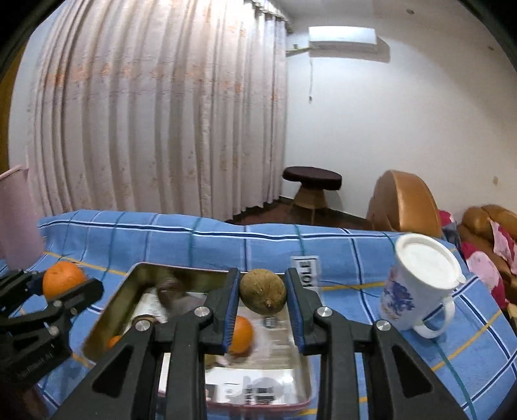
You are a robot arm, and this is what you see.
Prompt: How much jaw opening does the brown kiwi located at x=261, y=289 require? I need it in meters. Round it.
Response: Approximately 0.03 meters

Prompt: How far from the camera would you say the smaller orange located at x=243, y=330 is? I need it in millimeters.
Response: Approximately 165 millimeters

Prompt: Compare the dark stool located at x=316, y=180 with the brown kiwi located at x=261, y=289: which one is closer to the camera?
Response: The brown kiwi

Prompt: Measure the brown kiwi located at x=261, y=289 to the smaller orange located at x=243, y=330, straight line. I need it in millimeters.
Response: Approximately 90 millimeters

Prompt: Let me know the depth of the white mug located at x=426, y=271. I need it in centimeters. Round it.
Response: Approximately 15 centimeters

